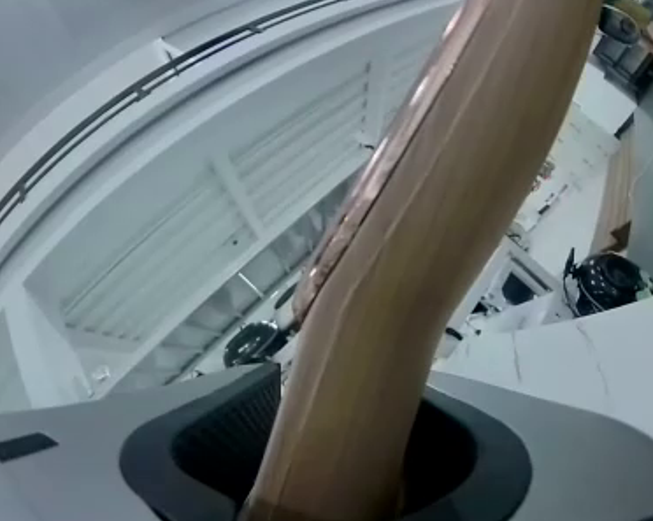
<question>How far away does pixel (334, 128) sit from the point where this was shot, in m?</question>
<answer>Depth: 2.721 m.</answer>
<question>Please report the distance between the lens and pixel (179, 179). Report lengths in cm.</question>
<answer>176.0 cm from the camera.</answer>
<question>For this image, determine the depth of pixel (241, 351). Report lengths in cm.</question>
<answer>It's about 105.6 cm away.</answer>
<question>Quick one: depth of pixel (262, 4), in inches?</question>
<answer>Close to 102.1 in.</answer>
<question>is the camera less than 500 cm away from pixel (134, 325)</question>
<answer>yep</answer>
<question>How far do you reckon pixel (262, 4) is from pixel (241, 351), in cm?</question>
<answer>Straight line: 412.2 cm.</answer>
